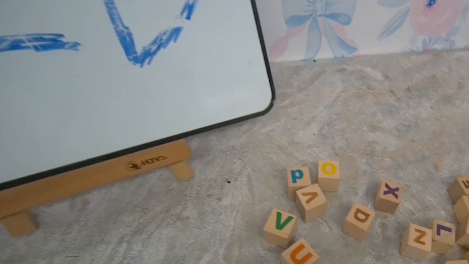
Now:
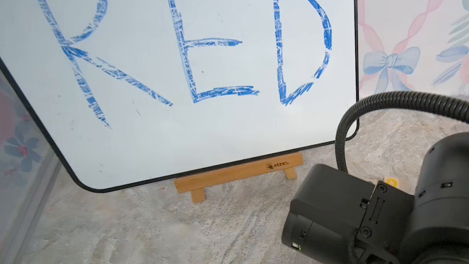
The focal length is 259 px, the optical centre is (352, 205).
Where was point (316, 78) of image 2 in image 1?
[186, 19]
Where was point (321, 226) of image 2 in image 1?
moved
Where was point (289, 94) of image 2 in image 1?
[141, 47]
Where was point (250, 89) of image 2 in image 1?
[60, 40]
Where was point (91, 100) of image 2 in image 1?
out of view
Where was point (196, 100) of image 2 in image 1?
out of view
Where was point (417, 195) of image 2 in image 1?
moved
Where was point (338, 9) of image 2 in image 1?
out of view
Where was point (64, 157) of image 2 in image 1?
out of view
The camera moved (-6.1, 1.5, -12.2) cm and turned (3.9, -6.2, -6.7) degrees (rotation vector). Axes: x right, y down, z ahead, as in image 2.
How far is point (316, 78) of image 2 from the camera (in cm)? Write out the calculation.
Same point in image 1: (186, 19)
Lens distortion: small, but non-square pixels can throw off triangulation
Depth by eye ~ 41.1 cm
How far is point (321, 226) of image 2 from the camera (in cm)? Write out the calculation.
Same point in image 1: it moved, so can't triangulate
Depth by eye ~ 17.3 cm
